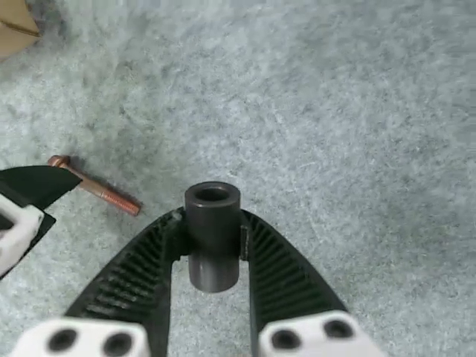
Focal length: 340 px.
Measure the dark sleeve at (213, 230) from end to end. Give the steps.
Actual size ~ 4.3 cm
Endpoints: (213, 181), (213, 292)
Size in the image = 292 - 181 = 111 px
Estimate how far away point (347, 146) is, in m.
0.24
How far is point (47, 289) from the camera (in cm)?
28.2
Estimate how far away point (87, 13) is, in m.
0.24
